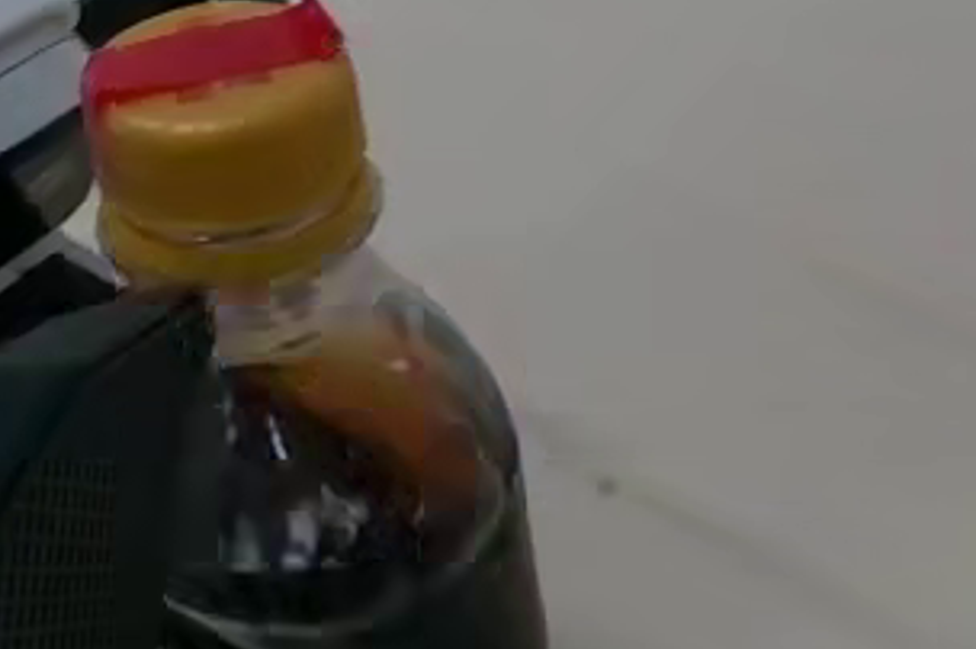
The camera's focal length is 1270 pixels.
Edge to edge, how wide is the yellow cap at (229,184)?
3 cm
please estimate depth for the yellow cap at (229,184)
13 cm
